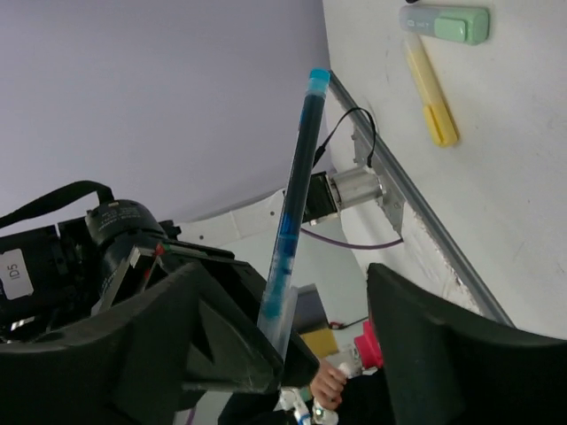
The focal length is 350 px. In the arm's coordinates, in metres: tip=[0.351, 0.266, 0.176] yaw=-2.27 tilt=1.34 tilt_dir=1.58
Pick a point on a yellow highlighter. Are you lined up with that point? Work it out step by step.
Yellow highlighter: at (438, 119)
Spot straight below the gripper: (283, 269)
Offset right in the image ~ -0.074 m (measured parallel to the ground, though from here the point appears right of the landing spot)
Offset up in the image ~ -0.178 m (measured parallel to the ground, though from here the point appears above the landing spot)
Image right, in the arm's axes = (cos(yaw), sin(yaw)) = (cos(-2.27), sin(-2.27)) = (-0.644, -0.765)
Image up, in the arm's axes = (-sin(yaw), cos(yaw)) = (0.765, -0.644)
Move = offset right * image right + offset up * image up = -0.074 * (-0.644, -0.765) + (-0.178) * (0.765, -0.644) = (-0.089, 0.171) m
Goal = tip + move = (0.351, 0.266) + (-0.089, 0.171) = (0.262, 0.437) m
Length of the move = sqrt((-0.089)**2 + 0.171**2) = 0.193 m
Lined up (within 0.02 m)? 0.193 >= 0.02, so no
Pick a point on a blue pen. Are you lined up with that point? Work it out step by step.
Blue pen: at (280, 297)
Spot straight below the gripper: (283, 269)
Offset right in the image ~ 0.010 m
Offset up in the image ~ 0.005 m (measured parallel to the ground, though from here the point appears below the landing spot)
Image right, in the arm's axes = (cos(yaw), sin(yaw)) = (cos(-2.27), sin(-2.27)) = (-0.644, -0.765)
Image up, in the arm's axes = (-sin(yaw), cos(yaw)) = (0.765, -0.644)
Move = offset right * image right + offset up * image up = 0.010 * (-0.644, -0.765) + 0.005 * (0.765, -0.644) = (-0.003, -0.011) m
Goal = tip + move = (0.351, 0.266) + (-0.003, -0.011) = (0.348, 0.255) m
Length of the move = sqrt((-0.003)**2 + (-0.011)**2) = 0.011 m
Lined up (within 0.02 m)? 0.011 < 0.02, so yes
